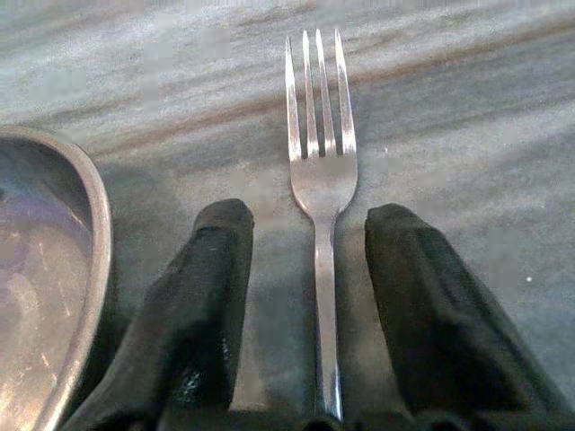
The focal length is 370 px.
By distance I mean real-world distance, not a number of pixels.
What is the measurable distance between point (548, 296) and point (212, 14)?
7.91 inches

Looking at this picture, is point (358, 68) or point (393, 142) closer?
point (393, 142)

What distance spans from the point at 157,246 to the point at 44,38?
0.671 ft

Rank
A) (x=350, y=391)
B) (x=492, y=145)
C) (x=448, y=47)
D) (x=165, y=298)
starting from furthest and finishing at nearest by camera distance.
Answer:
(x=448, y=47), (x=492, y=145), (x=350, y=391), (x=165, y=298)

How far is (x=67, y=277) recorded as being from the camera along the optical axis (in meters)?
0.12

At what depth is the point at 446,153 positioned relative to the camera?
4.43 inches

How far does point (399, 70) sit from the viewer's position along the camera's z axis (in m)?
0.14

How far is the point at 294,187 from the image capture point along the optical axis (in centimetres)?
11.8

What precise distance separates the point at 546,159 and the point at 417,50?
0.07 meters

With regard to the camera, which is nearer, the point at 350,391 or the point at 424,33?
the point at 350,391

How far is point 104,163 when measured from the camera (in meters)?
0.14

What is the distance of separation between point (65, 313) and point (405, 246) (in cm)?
10.5

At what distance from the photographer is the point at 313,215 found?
0.11m

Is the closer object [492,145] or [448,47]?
[492,145]

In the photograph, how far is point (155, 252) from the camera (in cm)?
11.4

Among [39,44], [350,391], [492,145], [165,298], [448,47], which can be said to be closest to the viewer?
[165,298]

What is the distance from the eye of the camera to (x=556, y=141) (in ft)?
0.35

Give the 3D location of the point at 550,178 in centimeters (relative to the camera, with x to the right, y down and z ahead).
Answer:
(7.3, -0.9, 10.0)

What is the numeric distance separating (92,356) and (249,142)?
0.09 metres

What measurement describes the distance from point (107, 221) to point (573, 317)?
118 mm

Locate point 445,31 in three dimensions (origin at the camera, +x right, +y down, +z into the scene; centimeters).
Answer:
(6.4, -7.3, 14.7)

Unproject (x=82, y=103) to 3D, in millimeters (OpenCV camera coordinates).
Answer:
(-98, -51, 173)

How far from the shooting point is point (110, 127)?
6.12 inches
